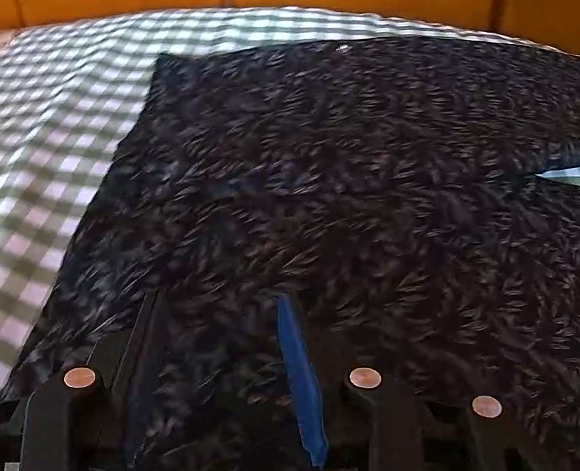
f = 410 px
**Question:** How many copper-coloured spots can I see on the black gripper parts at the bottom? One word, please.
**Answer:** Three

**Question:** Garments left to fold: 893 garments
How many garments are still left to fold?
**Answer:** There are 893 garments left to fold.

**Question:** What's the camera's distance to the dark leaf-print pants located at (357, 182)? Use m. Answer in a sentence.
**Answer:** It's 0.27m away.

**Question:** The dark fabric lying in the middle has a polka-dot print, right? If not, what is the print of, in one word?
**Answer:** Leaves

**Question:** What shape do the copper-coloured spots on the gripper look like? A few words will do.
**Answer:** Round, slightly oval

